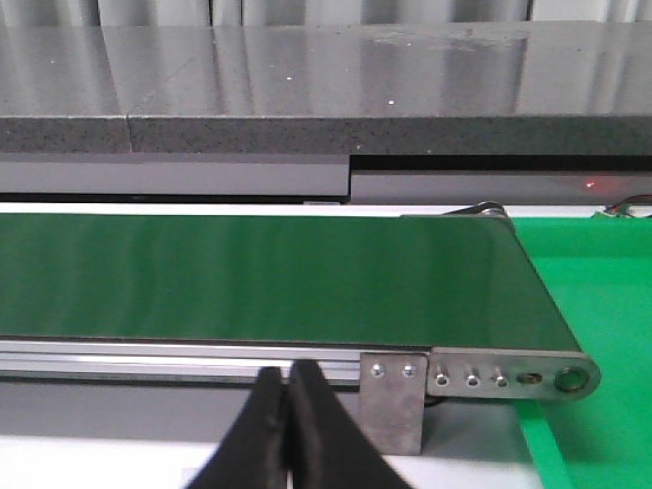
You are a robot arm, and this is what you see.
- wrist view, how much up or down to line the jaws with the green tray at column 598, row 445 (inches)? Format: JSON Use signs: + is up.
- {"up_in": -5.4}
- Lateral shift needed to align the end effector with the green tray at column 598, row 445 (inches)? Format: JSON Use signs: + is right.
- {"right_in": 6.5}
